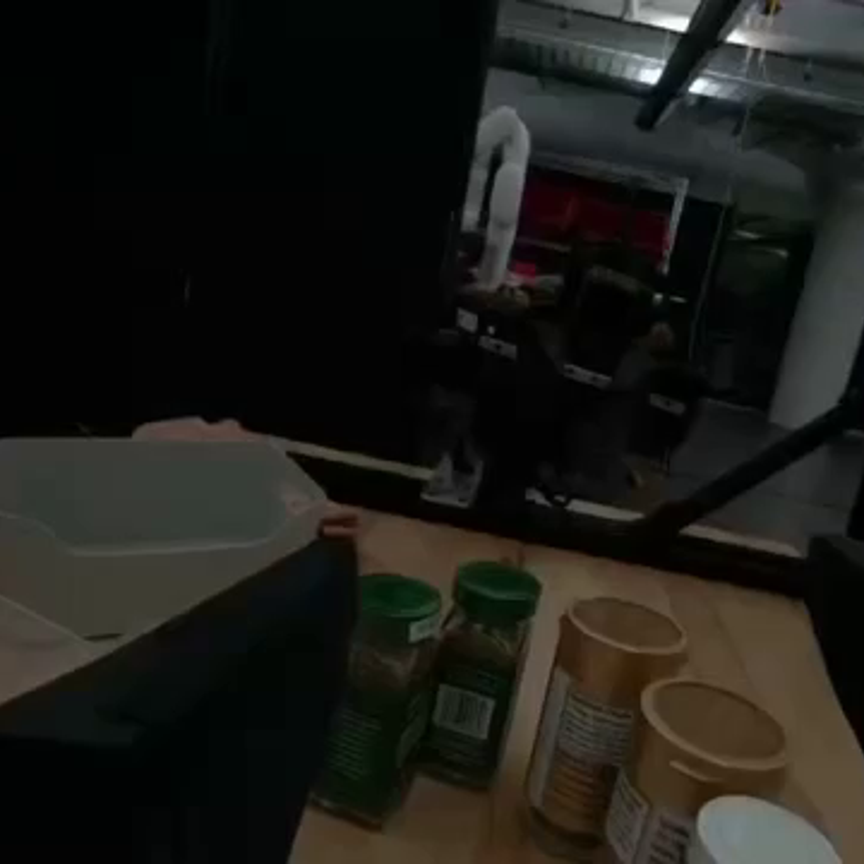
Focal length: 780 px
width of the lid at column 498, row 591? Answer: 1.7 inches
